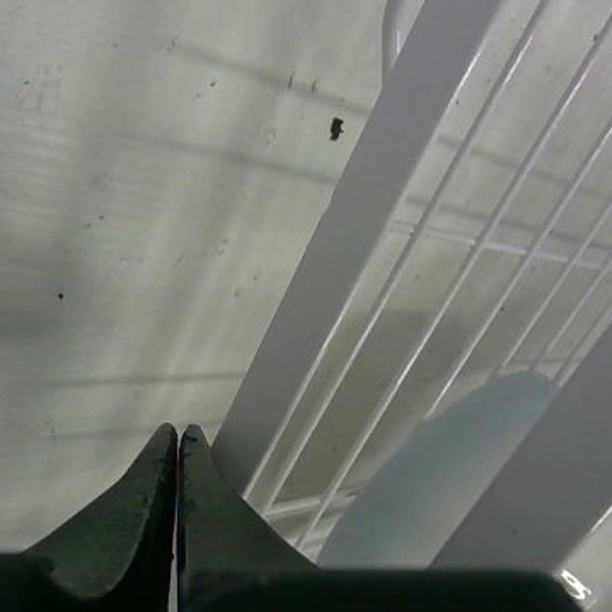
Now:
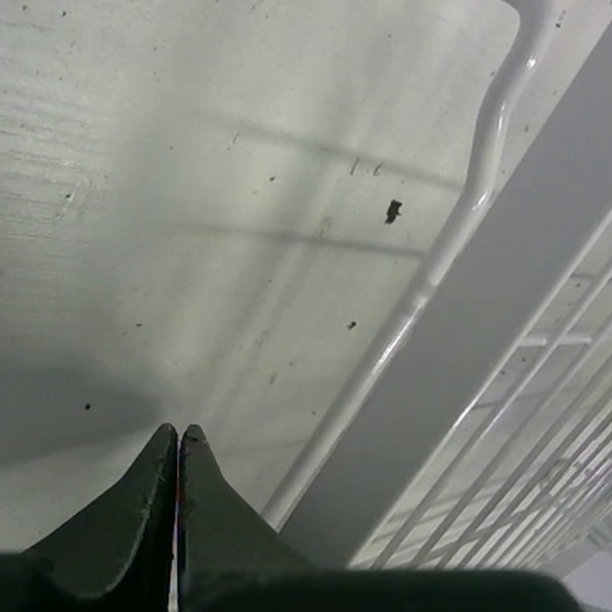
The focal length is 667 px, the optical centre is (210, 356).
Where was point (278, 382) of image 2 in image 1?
[241, 295]
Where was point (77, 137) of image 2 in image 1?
[32, 27]
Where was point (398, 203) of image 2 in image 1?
[339, 120]
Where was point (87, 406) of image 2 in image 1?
[60, 295]
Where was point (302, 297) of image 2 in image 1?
[255, 207]
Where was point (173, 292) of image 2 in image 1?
[130, 187]
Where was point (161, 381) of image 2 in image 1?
[126, 278]
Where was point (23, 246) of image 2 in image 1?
out of view
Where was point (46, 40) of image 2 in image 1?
out of view
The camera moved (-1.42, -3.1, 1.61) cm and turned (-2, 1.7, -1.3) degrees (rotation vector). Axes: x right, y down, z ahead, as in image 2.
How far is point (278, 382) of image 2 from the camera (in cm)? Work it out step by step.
Same point in image 1: (241, 295)
Lens distortion: small
Without the rotation = (241, 295) rotated by (2, -1.7, 1.3) degrees = (223, 272)
Shift in y = 272 - 382 = -110 px
Pixels from centre = 272 - 356 = -84 px
Depth = (focal length * move down - pixels from centre * move ahead) / shift = (667 * (-3.1) - (-84) * 1.61) / (-110) = (-2067.7 - (-135.24)) / (-110) = -1932.46 / (-110) = 17.6 cm
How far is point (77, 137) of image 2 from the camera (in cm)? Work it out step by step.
Same point in image 1: (32, 27)
Lens distortion: small
Without the rotation = (32, 27) rotated by (2, -1.7, 1.3) degrees = (15, -10)
Shift in y = -10 - 137 = -147 px
Pixels from centre = -10 - 356 = -366 px
Depth = (focal length * move down - pixels from centre * move ahead) / shift = (667 * (-3.1) - (-366) * 1.61) / (-147) = (-2067.7 - (-589.26)) / (-147) = -1478.44 / (-147) = 10.1 cm
